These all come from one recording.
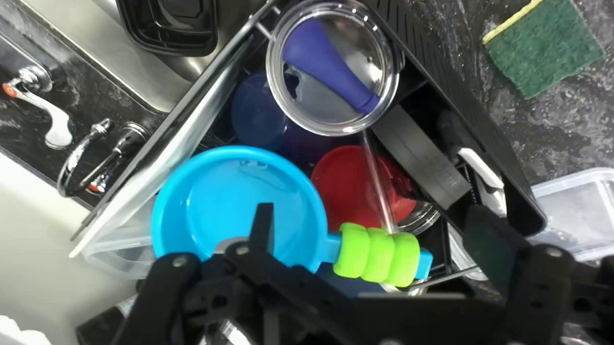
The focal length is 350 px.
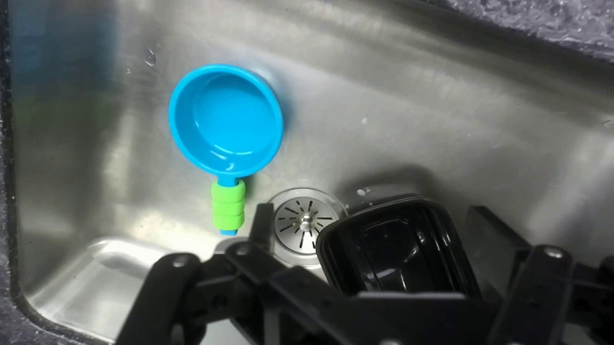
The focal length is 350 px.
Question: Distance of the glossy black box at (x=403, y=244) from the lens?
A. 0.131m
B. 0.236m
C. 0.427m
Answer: C

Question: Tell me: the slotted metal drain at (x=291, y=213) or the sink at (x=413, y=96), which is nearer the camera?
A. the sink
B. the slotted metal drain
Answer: A

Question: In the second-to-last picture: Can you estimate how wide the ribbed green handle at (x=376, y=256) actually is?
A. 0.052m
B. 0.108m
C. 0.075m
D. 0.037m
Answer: D

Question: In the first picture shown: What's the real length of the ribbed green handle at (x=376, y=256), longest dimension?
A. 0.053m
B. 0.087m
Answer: A

